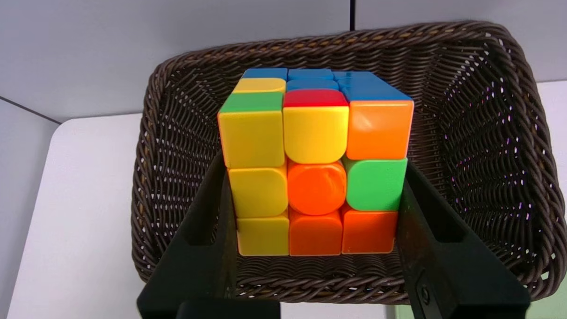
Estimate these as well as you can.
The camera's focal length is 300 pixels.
Q1. What's farther from the viewpoint: pixel 367,109 or pixel 50,190?
A1. Pixel 50,190.

Q2. Which one is closer up, pixel 548,56 or pixel 94,103?
A2. Pixel 548,56.

Q3. Which has more distance from the camera: pixel 148,27 or pixel 134,92?
A3. Pixel 134,92.

Q4. What's the depth of pixel 412,26 in this frame?
A4. 24.0 cm.

Q5. How far apart are pixel 412,26 and pixel 367,109 in real space, point to point?
A5. 18.5 cm.

